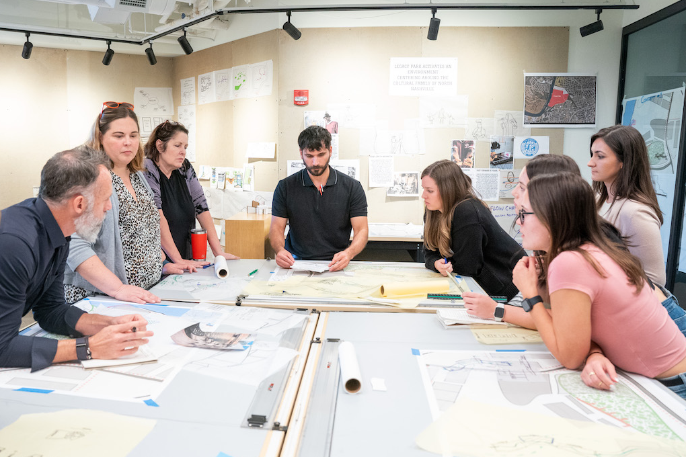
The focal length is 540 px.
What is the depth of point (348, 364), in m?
1.420
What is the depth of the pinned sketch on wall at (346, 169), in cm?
494.1
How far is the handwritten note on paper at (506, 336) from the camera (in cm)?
182.3
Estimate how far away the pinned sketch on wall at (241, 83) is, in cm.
521.9
